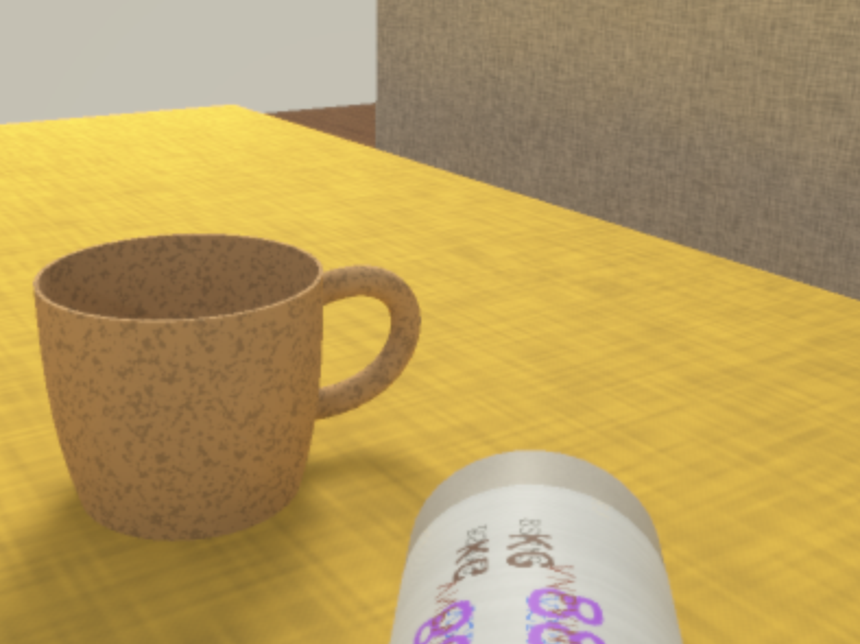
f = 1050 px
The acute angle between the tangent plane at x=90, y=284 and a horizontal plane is 89°.
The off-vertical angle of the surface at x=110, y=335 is 0°.
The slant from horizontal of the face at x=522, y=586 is 7°.
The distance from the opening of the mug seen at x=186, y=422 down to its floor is 0.062 meters.
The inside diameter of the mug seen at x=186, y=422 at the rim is 0.079 meters.
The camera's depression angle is 21°.
